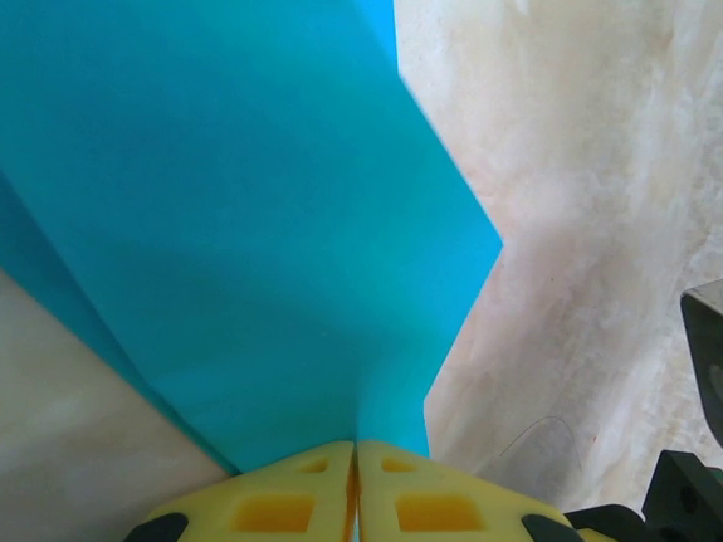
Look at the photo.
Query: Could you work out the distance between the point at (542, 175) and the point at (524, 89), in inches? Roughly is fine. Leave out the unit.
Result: 1
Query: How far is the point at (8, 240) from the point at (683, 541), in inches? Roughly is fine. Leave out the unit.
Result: 6
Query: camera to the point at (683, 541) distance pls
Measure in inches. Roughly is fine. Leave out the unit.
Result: 4
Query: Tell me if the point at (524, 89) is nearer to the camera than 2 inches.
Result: No
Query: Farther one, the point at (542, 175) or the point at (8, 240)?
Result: point at (542, 175)
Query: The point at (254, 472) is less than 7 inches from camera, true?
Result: Yes
